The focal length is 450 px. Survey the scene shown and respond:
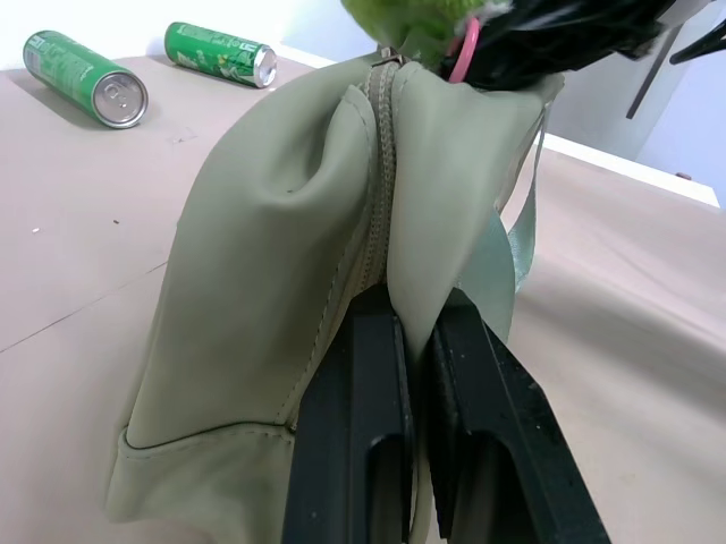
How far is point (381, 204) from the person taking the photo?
0.087m

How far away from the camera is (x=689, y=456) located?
8.93 inches

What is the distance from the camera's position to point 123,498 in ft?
0.386

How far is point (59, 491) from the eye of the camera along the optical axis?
6.13 inches

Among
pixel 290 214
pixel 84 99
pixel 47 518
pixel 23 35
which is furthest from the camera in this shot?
pixel 23 35

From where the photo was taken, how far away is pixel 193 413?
0.329 feet

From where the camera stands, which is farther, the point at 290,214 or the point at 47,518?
the point at 47,518

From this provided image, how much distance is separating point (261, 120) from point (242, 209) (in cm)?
2.1

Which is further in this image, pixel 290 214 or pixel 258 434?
pixel 258 434

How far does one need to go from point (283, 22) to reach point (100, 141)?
576 mm

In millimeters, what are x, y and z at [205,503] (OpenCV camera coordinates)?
(-40, 59, 113)

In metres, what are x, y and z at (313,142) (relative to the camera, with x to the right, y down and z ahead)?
(-0.011, -0.027, 0.093)

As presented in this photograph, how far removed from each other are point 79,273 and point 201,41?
0.436 m

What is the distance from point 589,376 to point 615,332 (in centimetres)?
5.9

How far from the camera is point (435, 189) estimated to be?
3.07 inches

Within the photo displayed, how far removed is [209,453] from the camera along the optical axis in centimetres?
10.6

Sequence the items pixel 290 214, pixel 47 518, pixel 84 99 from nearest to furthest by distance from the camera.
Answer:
pixel 290 214 → pixel 47 518 → pixel 84 99

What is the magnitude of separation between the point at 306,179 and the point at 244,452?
6.6 cm

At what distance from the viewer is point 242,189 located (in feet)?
0.273

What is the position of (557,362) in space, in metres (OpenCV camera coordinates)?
(0.115, 0.053, 0.266)

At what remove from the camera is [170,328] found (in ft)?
0.297

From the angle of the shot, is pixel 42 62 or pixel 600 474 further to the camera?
pixel 42 62

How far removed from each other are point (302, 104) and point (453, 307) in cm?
5.3
